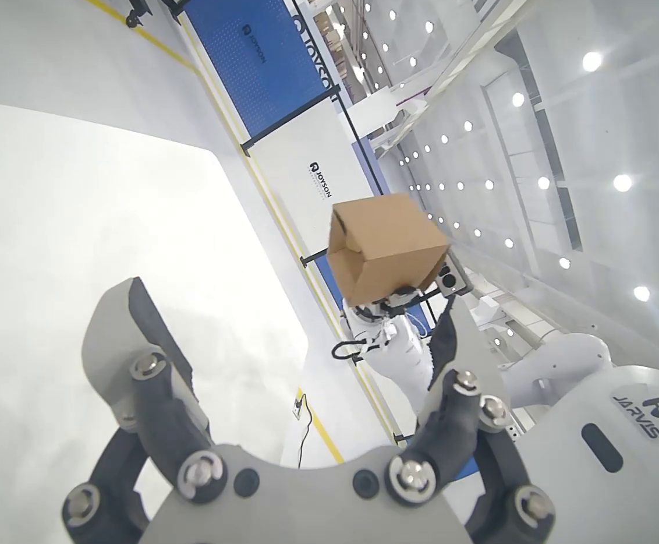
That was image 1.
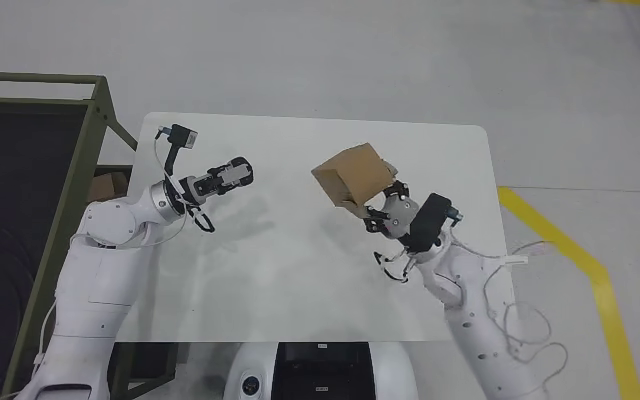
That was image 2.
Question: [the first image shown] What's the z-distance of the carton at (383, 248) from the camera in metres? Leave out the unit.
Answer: 0.24

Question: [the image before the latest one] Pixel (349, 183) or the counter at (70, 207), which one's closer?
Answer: counter at (70, 207)

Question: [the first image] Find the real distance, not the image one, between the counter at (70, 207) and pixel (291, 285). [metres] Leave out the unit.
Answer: 2.52

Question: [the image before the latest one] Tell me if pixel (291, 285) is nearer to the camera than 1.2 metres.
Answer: no

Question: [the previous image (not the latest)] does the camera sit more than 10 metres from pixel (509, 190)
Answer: no

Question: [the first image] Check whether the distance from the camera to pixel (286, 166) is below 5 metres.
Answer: yes

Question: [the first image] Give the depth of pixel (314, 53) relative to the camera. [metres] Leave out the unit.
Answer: 2.73

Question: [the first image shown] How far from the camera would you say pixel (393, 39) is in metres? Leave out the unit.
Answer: 5.78

